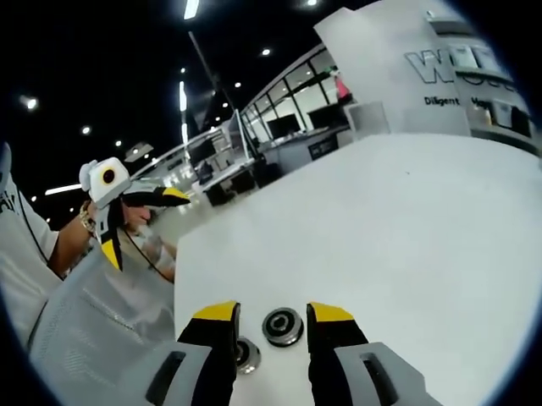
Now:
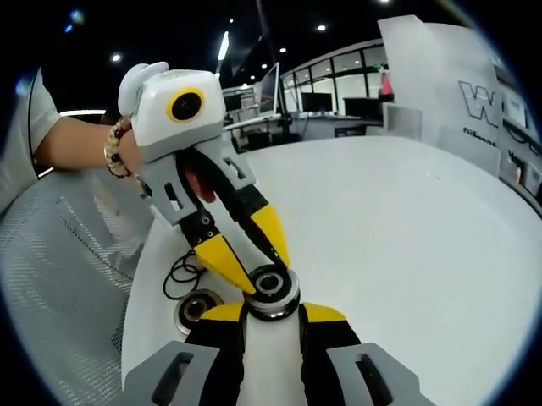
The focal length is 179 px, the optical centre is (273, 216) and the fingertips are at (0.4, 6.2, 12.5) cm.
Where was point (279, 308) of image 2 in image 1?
[291, 336]
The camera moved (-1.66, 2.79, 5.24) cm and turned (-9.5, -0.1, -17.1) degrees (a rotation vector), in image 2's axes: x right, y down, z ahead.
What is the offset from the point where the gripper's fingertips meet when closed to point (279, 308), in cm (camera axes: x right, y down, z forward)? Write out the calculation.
Same point in image 1: (291, 336)
Lens distortion: too large to triangulate
Depth by eye: about 10.9 cm
Right of the camera: about 0.4 cm
Down from the camera: about 6.2 cm
Offset = (right, down, depth) - fingertips = (0.4, 6.2, 10.9) - (0.4, 6.2, 12.5) = (0.0, 0.0, -1.6) cm
If I closed now, would that point be between the fingertips? yes
